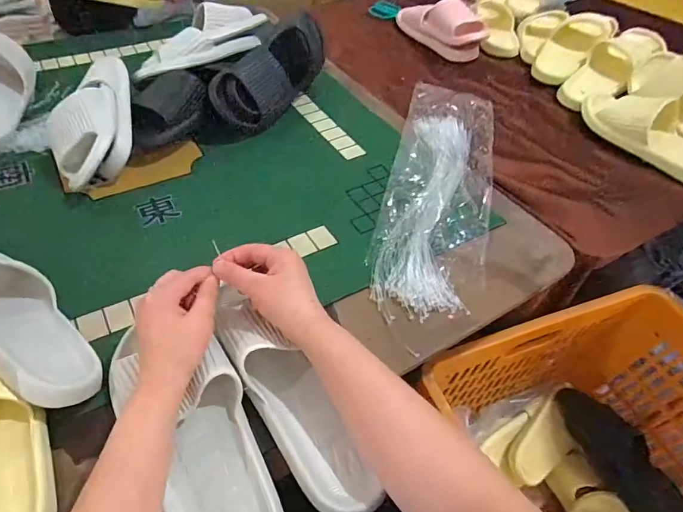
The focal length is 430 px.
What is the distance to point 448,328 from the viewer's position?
1.736 feet

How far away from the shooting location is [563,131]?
2.933ft

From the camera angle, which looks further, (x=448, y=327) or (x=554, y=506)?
(x=554, y=506)

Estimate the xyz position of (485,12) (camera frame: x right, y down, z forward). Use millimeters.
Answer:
(369, -632, 1189)

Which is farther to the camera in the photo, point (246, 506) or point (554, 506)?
point (554, 506)

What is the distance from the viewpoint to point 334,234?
638mm

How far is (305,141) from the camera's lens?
0.770 meters

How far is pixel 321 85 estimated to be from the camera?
2.954 ft

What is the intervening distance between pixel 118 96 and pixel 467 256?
586 mm

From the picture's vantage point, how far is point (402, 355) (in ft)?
1.649

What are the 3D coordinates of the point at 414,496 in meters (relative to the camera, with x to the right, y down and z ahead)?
(0.060, 0.200, 0.356)

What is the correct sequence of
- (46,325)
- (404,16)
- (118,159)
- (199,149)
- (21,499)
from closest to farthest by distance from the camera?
(21,499) < (46,325) < (118,159) < (199,149) < (404,16)

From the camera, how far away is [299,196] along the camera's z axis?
696 millimetres

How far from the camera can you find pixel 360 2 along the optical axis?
129.0cm

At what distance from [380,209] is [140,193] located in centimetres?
37.5

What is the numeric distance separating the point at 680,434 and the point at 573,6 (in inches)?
46.09

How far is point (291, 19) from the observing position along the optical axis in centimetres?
86.1

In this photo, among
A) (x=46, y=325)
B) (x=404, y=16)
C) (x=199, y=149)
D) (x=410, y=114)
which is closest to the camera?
(x=46, y=325)

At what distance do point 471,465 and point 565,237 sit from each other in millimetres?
429

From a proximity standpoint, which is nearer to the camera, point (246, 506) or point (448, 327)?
point (246, 506)

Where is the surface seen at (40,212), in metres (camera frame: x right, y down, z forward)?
(-0.446, -0.064, 0.613)

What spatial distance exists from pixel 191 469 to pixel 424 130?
2.125 ft

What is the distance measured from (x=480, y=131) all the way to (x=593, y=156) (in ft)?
0.757
